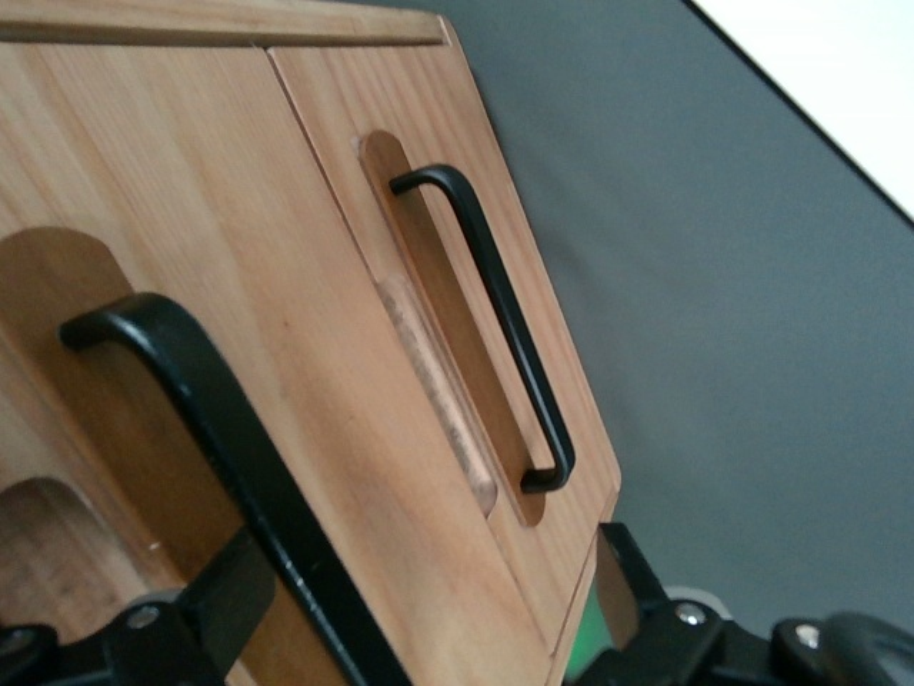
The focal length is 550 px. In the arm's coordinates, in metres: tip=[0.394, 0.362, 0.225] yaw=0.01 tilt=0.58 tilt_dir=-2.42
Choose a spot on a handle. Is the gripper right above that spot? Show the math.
Handle: pixel (147, 322)
Where the gripper would land: (617, 259)
Offset right in the picture ≈ -0.043 m
Offset up in the picture ≈ 0.071 m (as if seen from straight overhead; perspective puts the point's pixel below the landing spot)
Picture right, in the arm's axes = (cos(yaw), sin(yaw)) = (cos(0.01), sin(0.01)) = (1.000, 0.010)
Picture up, in the arm's axes = (-sin(yaw), cos(yaw)) = (-0.010, 1.000)
Move = offset right × picture right + offset up × picture up = -0.043 × (1.000, 0.010) + 0.071 × (-0.010, 1.000) = (-0.044, 0.071) m
Target = tip + move = (0.394, 0.362) + (-0.044, 0.071) = (0.350, 0.433) m
Length of the move = √((-0.044)² + 0.071²) = 0.084 m
Lined up (within 0.02 m)? 0.084 ≥ 0.02, so no
